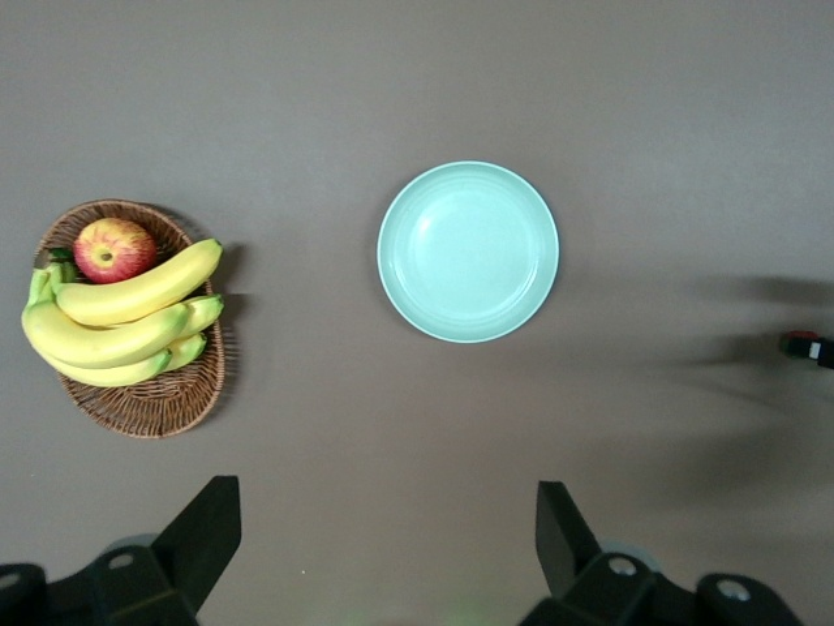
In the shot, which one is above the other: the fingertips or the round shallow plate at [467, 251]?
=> the round shallow plate at [467, 251]
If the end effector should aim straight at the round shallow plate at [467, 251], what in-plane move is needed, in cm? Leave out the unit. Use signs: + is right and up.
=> +6.2, +10.2
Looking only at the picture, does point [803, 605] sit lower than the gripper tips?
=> yes
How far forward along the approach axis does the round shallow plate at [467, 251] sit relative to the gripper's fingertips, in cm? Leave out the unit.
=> 42.0
